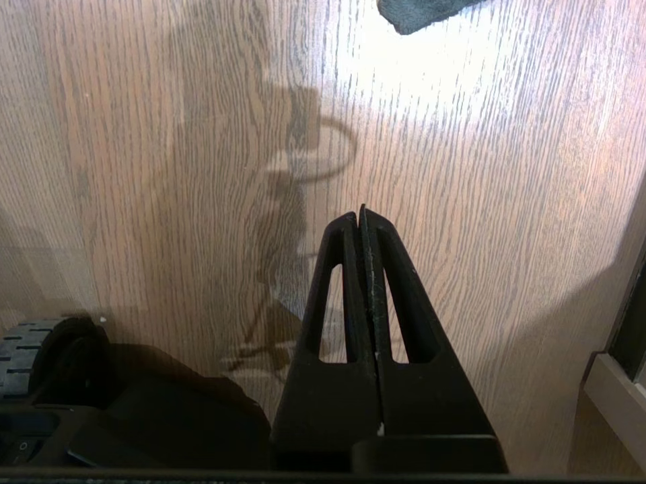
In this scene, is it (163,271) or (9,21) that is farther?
(163,271)

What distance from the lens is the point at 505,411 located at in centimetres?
56.9

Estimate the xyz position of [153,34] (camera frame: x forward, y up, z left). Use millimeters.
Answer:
(396, 192, 158)

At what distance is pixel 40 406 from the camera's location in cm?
36.7

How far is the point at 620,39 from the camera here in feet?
1.28

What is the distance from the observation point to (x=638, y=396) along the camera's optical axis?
456 mm

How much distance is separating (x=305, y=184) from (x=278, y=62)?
0.397 feet

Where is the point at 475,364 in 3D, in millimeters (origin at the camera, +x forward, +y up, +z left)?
(541, -152, -189)

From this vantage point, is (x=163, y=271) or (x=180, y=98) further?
(x=163, y=271)

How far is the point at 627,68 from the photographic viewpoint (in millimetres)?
398

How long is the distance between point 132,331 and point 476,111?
0.46 meters

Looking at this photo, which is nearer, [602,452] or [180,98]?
[180,98]

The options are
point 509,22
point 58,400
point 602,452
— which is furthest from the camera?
point 602,452

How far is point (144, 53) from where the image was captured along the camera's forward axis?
402 millimetres

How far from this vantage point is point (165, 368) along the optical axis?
0.55 m

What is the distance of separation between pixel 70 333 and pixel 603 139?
0.60 metres

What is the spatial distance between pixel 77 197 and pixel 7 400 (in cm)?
21.0

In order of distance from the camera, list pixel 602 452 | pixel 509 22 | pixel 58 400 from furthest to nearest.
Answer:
pixel 602 452 > pixel 58 400 > pixel 509 22

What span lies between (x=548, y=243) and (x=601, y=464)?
0.37m

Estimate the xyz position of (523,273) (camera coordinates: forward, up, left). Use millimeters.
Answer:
(489, -35, -225)

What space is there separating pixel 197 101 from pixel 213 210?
4.42 inches

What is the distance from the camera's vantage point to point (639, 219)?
0.46 m

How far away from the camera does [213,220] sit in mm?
469
